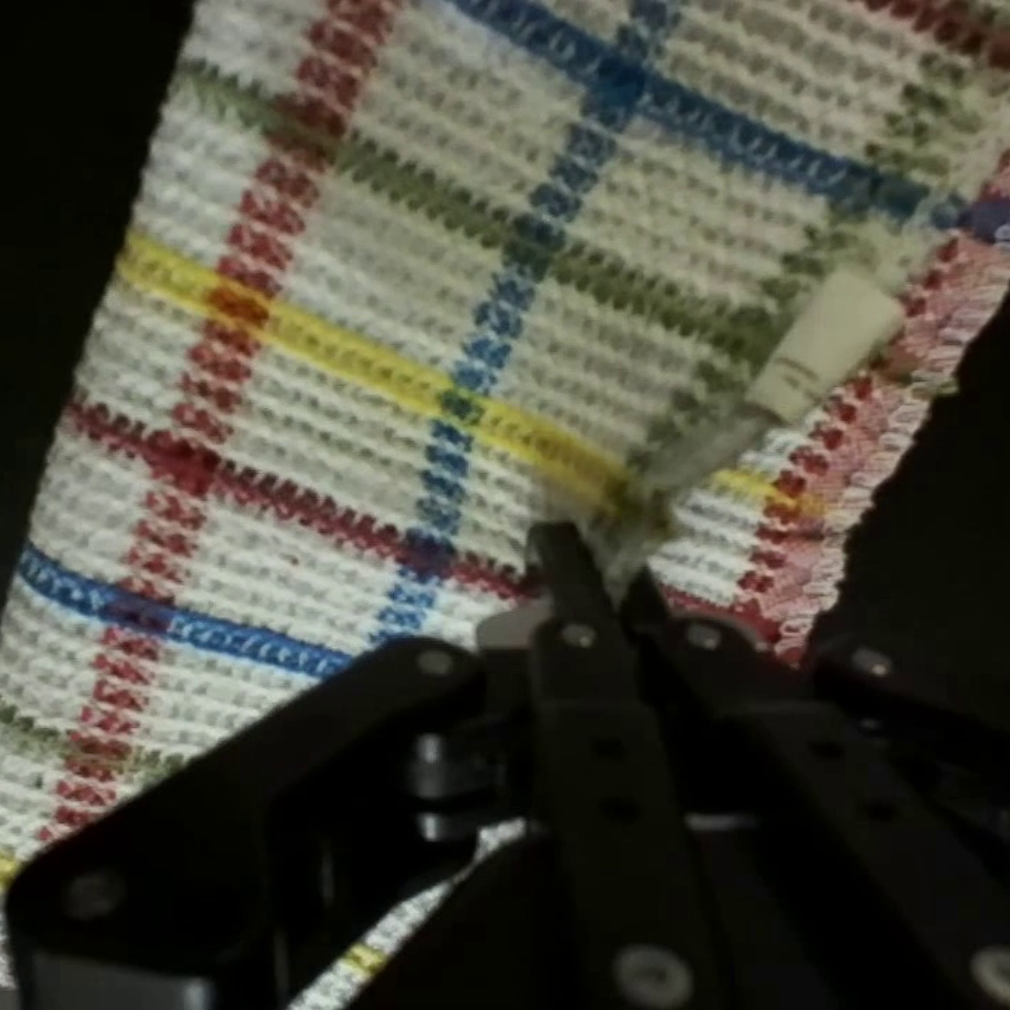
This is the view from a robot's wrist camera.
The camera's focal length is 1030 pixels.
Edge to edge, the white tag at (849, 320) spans 13 mm.
